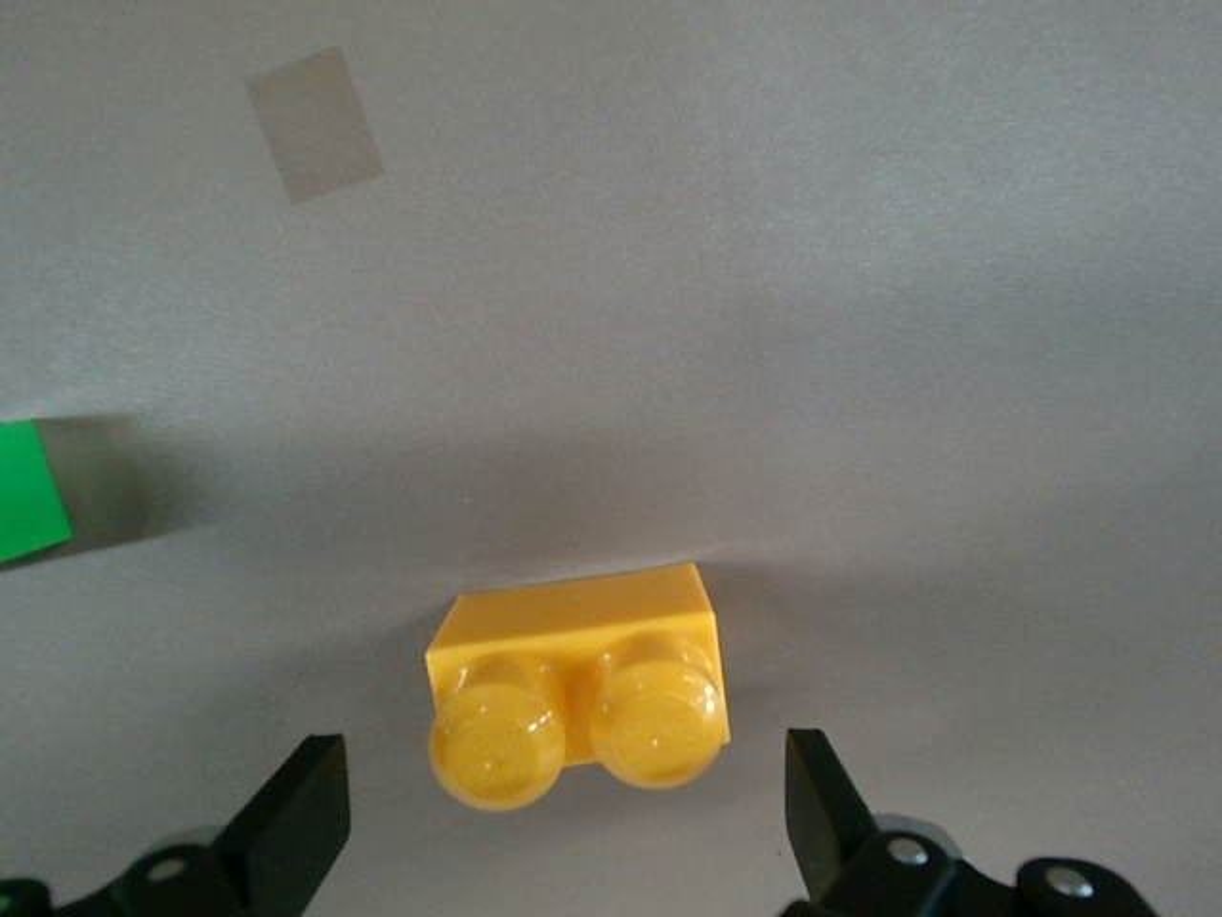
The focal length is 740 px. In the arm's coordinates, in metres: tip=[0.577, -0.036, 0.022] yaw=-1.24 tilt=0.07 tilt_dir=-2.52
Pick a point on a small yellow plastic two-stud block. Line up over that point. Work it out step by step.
Small yellow plastic two-stud block: pixel (554, 677)
Spot straight below the gripper: (570, 746)
Gap right in the picture ≈ -0.003 m
Gap up in the picture ≈ 0.019 m
Picture right, in the arm's axes = (cos(yaw), sin(yaw)) = (cos(-1.24), sin(-1.24)) = (0.325, -0.946)
Picture up, in the arm's axes = (-sin(yaw), cos(yaw)) = (0.946, 0.325)
Move = gap right × picture right + gap up × picture up = -0.003 × (0.325, -0.946) + 0.019 × (0.946, 0.325) = (0.017, 0.009) m
Target = tip + move = (0.577, -0.036) + (0.017, 0.009) = (0.594, -0.027) m
Distance to move = √(0.017² + 0.009²) = 0.019 m
Lined up already (within 0.02 m)? 0.019 < 0.02, so yes
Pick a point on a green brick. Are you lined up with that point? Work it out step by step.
Green brick: pixel (35, 524)
Spot straight below the gripper: (570, 746)
Gap right in the picture ≈ -0.127 m
Gap up in the picture ≈ 0.049 m
Picture right, in the arm's axes = (cos(yaw), sin(yaw)) = (cos(-1.24), sin(-1.24)) = (0.325, -0.946)
Picture up, in the arm's axes = (-sin(yaw), cos(yaw)) = (0.946, 0.325)
Move = gap right × picture right + gap up × picture up = -0.127 × (0.325, -0.946) + 0.049 × (0.946, 0.325) = (0.005, 0.136) m
Target = tip + move = (0.577, -0.036) + (0.005, 0.136) = (0.582, 0.100) m
Distance to move = √(0.005² + 0.136²) = 0.136 m
Lined up (within 0.02 m)? 0.136 ≥ 0.02, so no
